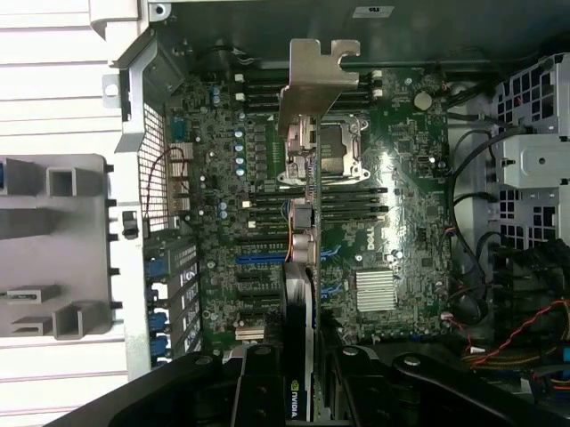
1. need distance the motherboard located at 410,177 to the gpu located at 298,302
approximately 30.0cm
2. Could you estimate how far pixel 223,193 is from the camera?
approximately 38.7cm
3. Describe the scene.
A black gripper holds a graphics card upright above an open computer case. Inside the case is a green circuit board with slots, a square socket and a silver heatsink, with cables on the right. A grey tray with raised holders sits to the left on a pale, ridged surface.
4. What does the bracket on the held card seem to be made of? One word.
Metal
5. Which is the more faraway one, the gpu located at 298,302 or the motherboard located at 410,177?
the motherboard
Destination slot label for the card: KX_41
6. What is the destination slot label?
The destination slot label is KX_41.
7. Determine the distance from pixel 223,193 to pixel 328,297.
approximately 16.4cm
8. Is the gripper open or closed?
The gripper is closed on the card it is holding.
